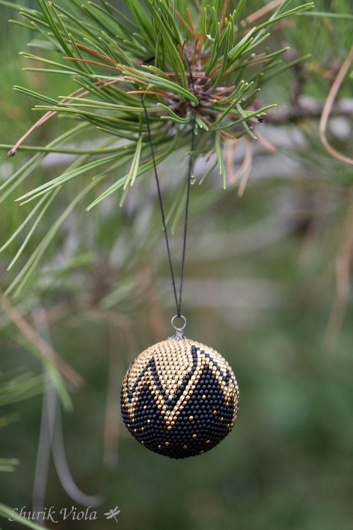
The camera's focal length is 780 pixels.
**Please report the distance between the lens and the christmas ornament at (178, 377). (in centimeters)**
About 25.0 centimeters.

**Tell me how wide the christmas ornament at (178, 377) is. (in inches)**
Roughly 1.4 inches.

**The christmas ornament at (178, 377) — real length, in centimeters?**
I'd say 12.7 centimeters.

